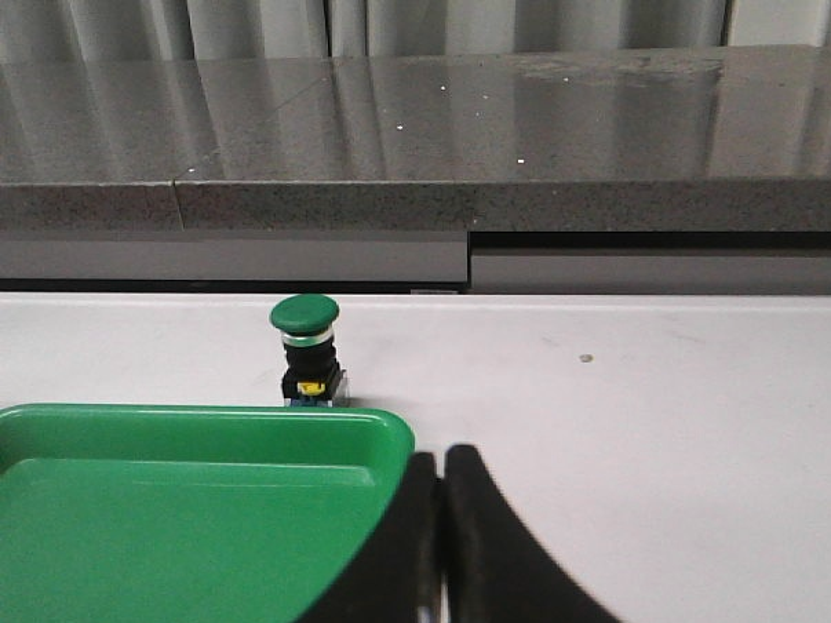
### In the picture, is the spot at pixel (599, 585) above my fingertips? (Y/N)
N.

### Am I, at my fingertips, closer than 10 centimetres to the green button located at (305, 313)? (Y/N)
N.

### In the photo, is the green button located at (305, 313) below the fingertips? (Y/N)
N.

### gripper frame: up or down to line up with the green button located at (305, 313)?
Down.

